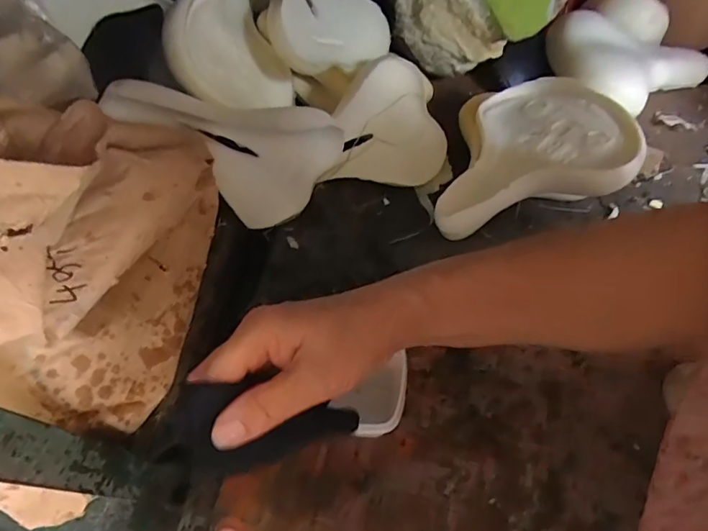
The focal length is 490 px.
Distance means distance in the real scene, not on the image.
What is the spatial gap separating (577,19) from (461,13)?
0.648 ft

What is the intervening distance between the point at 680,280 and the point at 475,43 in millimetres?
493

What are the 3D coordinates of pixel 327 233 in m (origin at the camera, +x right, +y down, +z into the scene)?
(-0.035, -0.043, 0.668)

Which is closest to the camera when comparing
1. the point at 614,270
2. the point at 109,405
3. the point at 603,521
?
the point at 614,270

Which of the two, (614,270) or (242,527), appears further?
(242,527)

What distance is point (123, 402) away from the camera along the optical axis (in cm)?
45.4

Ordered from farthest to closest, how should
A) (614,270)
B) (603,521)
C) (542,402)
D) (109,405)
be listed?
(542,402) → (603,521) → (109,405) → (614,270)

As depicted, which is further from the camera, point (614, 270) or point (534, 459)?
point (534, 459)

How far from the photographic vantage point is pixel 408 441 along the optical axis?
53.5cm

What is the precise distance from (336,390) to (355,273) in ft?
1.403

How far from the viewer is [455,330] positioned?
0.287m

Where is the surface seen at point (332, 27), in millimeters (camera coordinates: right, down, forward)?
(-31, -345, 718)

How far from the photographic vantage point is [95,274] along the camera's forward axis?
398 millimetres

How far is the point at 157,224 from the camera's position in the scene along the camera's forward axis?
1.471 feet

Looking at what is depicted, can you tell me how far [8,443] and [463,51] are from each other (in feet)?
2.172

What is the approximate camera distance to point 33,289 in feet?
1.141

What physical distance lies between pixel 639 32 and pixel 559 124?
0.302m

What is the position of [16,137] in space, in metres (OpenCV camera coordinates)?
(-0.264, -0.100, 0.387)

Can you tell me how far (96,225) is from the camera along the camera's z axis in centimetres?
41.3

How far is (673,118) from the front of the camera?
74.3 centimetres

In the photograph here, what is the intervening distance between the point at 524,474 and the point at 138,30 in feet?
2.014

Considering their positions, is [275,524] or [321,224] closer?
[275,524]

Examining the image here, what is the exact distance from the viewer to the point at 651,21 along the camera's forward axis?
2.433 ft
